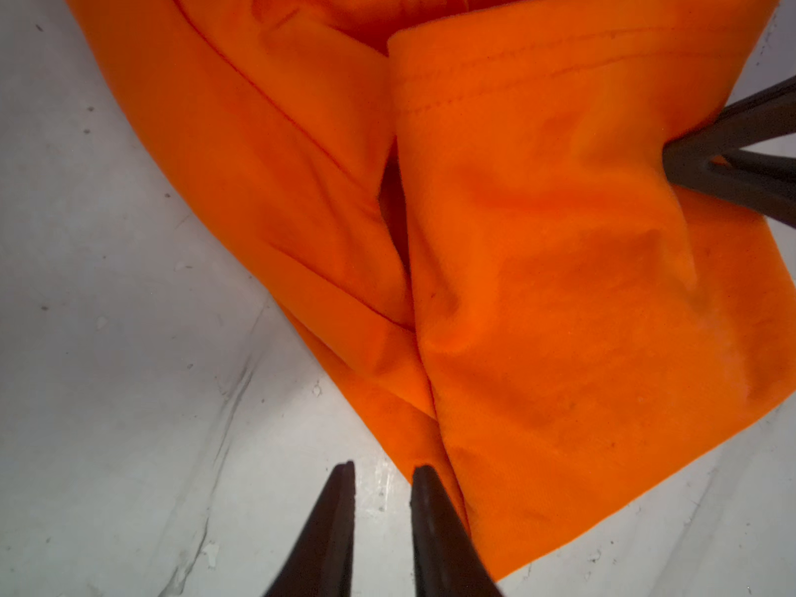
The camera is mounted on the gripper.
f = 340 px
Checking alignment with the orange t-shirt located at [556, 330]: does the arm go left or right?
right

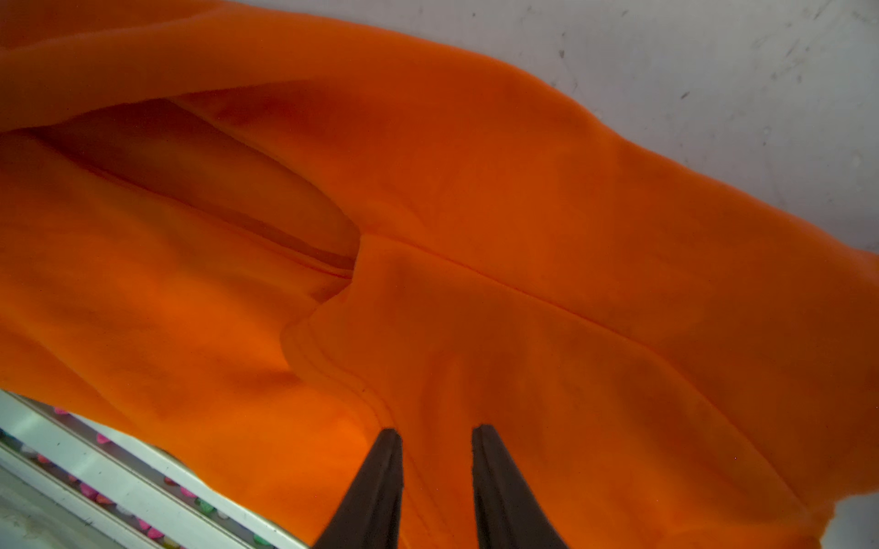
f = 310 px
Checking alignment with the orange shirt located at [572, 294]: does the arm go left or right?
right

